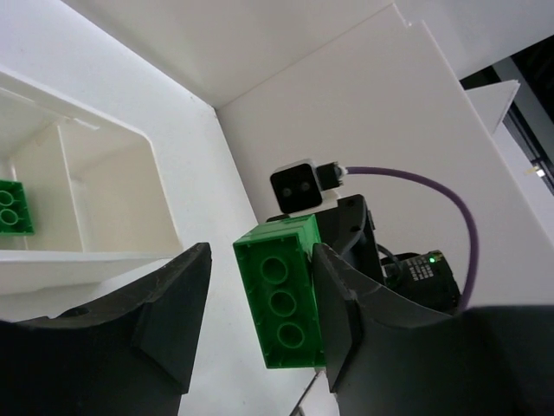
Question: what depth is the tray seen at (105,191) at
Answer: 362 mm.

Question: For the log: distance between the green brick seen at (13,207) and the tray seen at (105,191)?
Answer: 98 mm.

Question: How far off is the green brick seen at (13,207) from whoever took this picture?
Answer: 271 mm.

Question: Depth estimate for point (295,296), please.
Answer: 151 mm.

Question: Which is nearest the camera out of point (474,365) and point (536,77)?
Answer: Point (474,365).

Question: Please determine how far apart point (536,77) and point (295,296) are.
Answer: 4205 mm.

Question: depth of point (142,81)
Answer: 595 mm.

